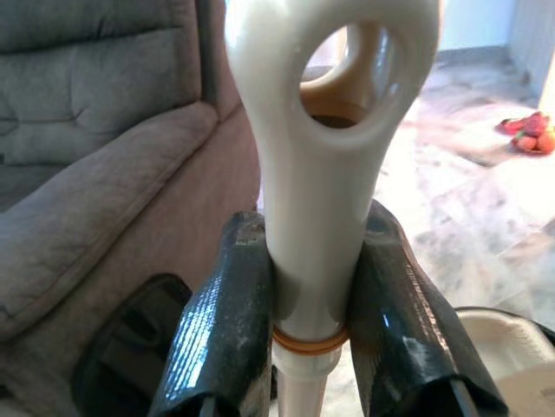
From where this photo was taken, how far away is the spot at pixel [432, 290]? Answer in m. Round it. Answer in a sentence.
The spot at pixel [432, 290] appears at a camera distance of 0.07 m.

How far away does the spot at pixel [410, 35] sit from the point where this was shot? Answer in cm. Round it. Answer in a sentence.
The spot at pixel [410, 35] has a depth from the camera of 8 cm.

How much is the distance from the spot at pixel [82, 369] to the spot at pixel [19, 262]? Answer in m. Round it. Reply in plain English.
Straight-line distance, the spot at pixel [82, 369] to the spot at pixel [19, 262]: 0.19 m.

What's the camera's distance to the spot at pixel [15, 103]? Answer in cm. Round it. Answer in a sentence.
The spot at pixel [15, 103] is at a depth of 99 cm.

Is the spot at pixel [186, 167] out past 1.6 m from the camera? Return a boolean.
False

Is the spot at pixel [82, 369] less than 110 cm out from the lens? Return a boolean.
True

